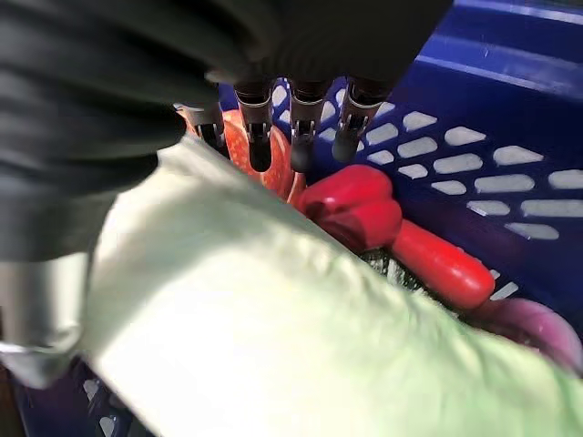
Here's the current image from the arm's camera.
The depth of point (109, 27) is 0.040 m.
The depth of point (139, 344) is 0.094 m.
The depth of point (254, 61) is 0.069 m.
